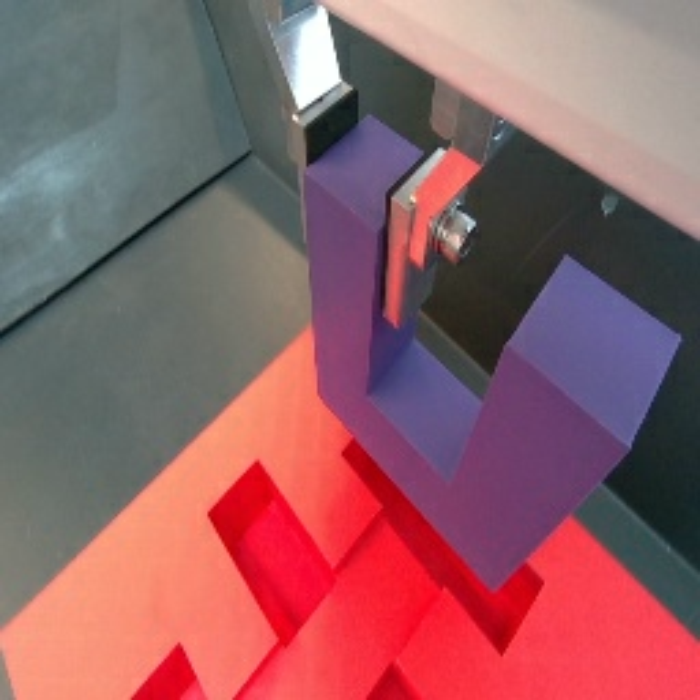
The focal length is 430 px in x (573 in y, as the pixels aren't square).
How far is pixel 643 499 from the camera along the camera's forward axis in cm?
25.4

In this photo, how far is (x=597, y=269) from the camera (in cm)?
23.7

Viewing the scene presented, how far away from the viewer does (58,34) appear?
0.37 m

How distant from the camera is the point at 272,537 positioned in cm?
25.8

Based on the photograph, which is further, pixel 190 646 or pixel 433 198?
pixel 190 646

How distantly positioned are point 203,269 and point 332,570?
245 mm

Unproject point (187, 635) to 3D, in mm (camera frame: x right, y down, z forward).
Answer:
(-72, 99, 196)

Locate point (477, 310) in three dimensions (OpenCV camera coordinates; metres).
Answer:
(0.096, -0.021, 0.304)

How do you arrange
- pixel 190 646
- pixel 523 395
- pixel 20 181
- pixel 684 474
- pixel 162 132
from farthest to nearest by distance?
pixel 162 132, pixel 20 181, pixel 684 474, pixel 190 646, pixel 523 395

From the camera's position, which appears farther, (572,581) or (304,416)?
(304,416)

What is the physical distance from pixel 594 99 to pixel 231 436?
21.5 centimetres

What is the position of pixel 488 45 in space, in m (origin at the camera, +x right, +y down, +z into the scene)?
(0.024, -0.038, 0.070)

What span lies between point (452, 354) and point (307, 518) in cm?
15.6

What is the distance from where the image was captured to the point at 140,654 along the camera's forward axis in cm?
19.3

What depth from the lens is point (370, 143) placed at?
13.6cm

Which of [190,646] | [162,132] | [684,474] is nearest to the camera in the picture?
[190,646]

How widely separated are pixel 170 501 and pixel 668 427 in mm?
273

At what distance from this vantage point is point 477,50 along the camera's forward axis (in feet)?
0.23

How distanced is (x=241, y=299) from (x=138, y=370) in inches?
3.58

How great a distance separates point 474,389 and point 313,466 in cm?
13.6

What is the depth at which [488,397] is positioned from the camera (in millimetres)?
119

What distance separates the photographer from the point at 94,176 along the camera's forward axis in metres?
0.38

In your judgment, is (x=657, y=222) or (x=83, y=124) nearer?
(x=657, y=222)
